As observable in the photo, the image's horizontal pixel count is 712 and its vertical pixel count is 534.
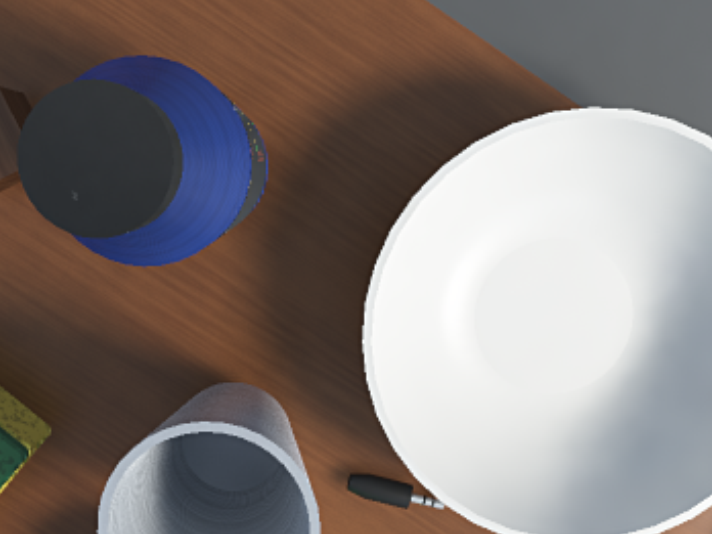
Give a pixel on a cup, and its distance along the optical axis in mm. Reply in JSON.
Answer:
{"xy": [211, 514], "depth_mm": 313}

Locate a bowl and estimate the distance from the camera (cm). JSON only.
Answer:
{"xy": [588, 328], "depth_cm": 33.4}

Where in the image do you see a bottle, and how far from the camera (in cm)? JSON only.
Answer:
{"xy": [134, 160], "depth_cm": 16.3}

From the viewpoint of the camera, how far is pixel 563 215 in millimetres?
328

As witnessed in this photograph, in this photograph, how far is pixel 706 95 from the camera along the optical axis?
13.06 inches

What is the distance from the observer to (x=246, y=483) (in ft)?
1.092

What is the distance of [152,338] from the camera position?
0.329m

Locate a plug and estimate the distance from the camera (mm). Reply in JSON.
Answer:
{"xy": [387, 492], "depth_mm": 330}

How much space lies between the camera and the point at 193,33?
31.8 centimetres
